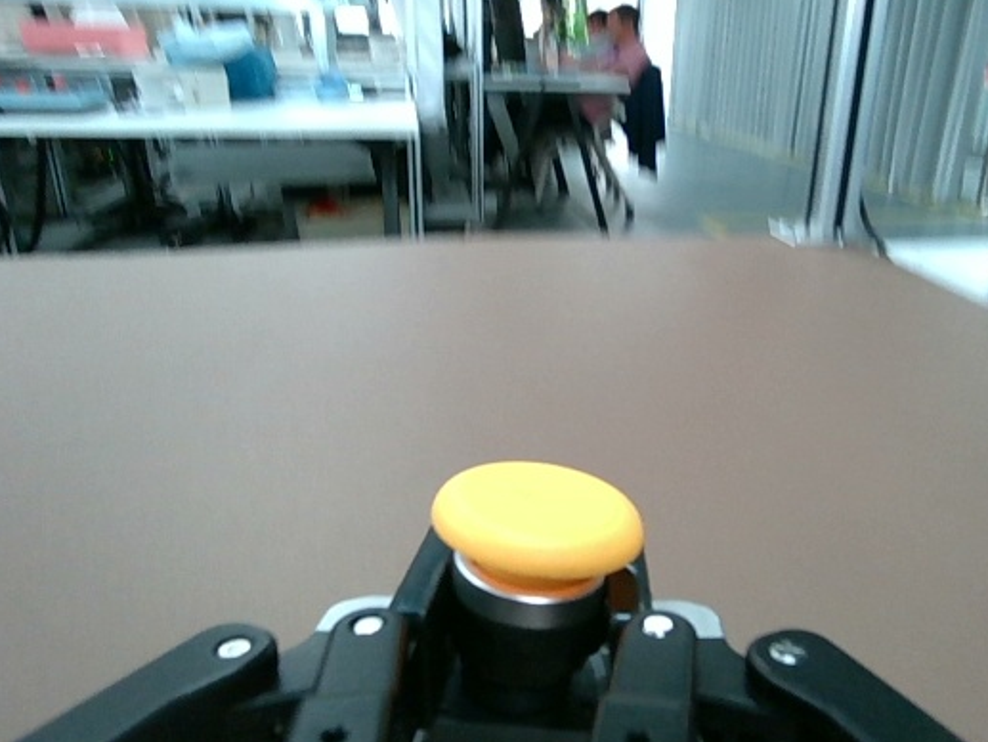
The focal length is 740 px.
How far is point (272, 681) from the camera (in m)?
0.110
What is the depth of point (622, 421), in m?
0.347
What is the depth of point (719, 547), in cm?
26.4
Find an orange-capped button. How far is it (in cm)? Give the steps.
Location: (545, 528)
Edge pixels: (433, 519), (643, 537)
Size in pixels = sqrt((643 - 433)**2 + (537 - 519)**2) = 211 px
Physical size ~ 3.8 cm
Distance = focal length * physical size / size in pixels = 740 * 3.8 / 211 = 13.3 cm
